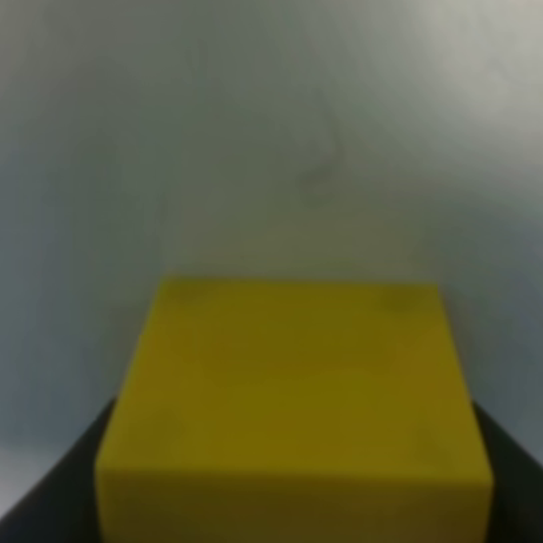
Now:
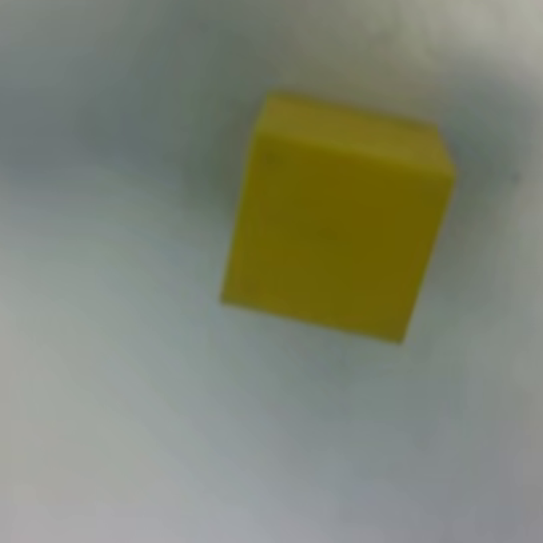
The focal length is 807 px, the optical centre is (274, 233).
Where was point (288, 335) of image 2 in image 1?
out of view
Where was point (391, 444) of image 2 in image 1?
out of view
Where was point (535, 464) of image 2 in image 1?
out of view
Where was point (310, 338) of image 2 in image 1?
out of view
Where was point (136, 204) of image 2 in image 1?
out of view
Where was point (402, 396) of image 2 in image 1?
out of view
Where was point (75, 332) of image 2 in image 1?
out of view
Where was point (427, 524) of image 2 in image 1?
out of view
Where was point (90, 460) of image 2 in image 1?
out of view
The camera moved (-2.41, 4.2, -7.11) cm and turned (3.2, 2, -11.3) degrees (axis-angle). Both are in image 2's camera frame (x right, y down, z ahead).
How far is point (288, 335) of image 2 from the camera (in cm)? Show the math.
In image 1: out of view, so can't triangulate
Estimated depth ≈ 20.7 cm
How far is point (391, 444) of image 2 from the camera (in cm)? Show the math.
In image 1: out of view, so can't triangulate
Estimated depth ≈ 21.6 cm
